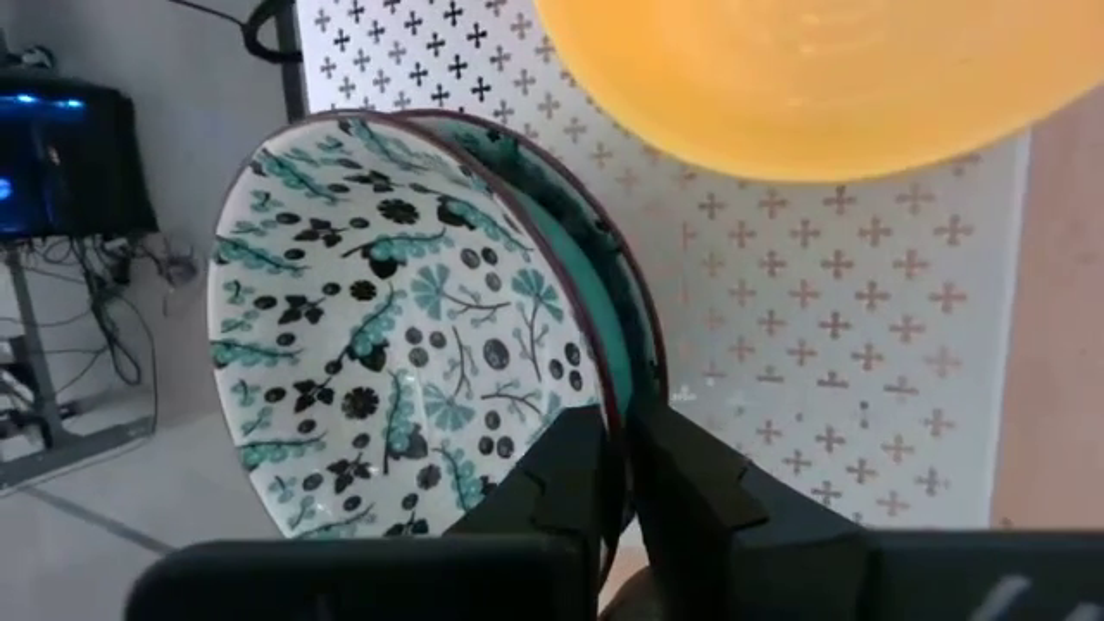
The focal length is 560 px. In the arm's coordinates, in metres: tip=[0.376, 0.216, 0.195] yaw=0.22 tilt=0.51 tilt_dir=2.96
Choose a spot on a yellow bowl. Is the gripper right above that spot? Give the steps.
Yellow bowl: at (780, 88)
Where the gripper would land: (688, 352)
Gap right in the picture ≈ 0.023 m
Gap up in the picture ≈ 0.069 m
Picture right, in the arm's axes = (cos(yaw), sin(yaw)) = (cos(0.22), sin(0.22)) = (0.976, 0.218)
Picture up, in the arm's axes = (-sin(yaw), cos(yaw)) = (-0.218, 0.976)
Move = gap right × picture right + gap up × picture up = 0.023 × (0.976, 0.218) + 0.069 × (-0.218, 0.976) = (0.007, 0.072) m
Goal = tip + move = (0.376, 0.216) + (0.007, 0.072) = (0.383, 0.288) m
Length of the move = √(0.007² + 0.072²) = 0.072 m
Lined up (within 0.02 m)? 0.072 ≥ 0.02, so no
